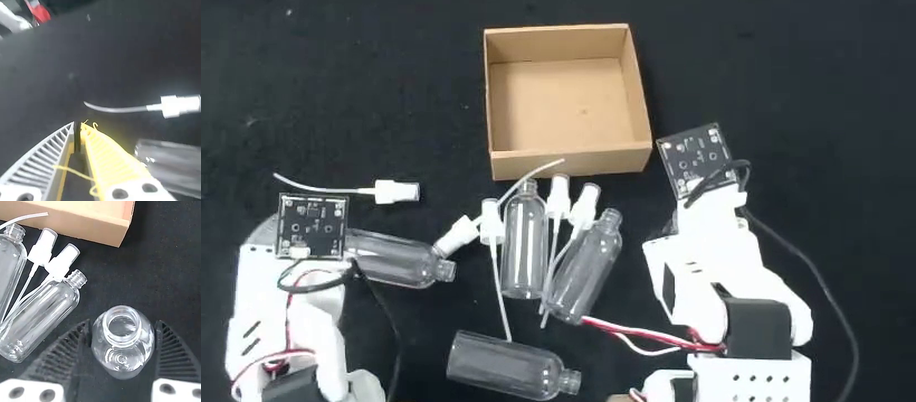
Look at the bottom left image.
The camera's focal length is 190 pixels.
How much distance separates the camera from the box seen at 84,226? About 210 mm.
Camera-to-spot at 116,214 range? Looks like 254 mm.
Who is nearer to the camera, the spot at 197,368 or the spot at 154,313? That's the spot at 197,368.
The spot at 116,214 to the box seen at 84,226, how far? Somewhere around 68 mm.
